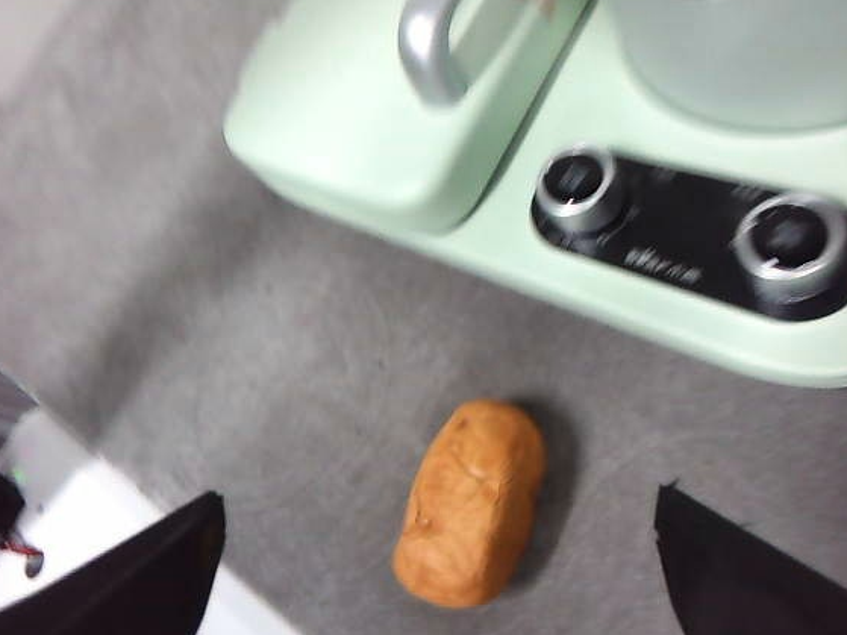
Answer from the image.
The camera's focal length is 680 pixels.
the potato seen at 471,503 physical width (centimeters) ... 5.6
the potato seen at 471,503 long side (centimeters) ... 9.2
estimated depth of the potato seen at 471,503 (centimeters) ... 28.5
